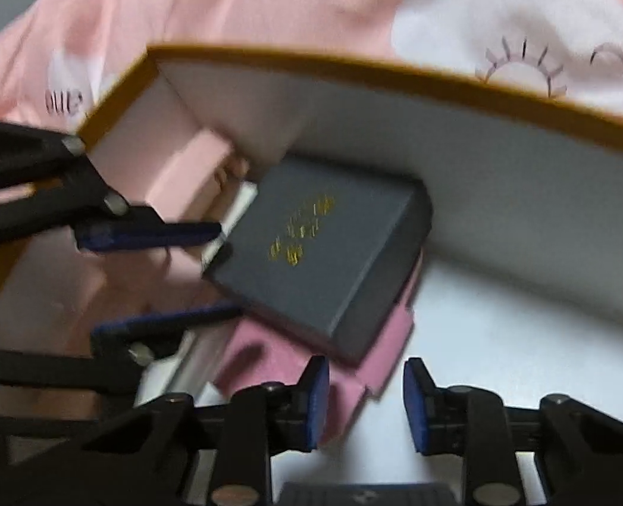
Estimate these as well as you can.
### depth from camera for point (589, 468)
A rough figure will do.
0.05 metres

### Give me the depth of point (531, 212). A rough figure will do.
0.15 metres

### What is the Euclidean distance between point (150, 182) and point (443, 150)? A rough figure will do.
0.15 metres

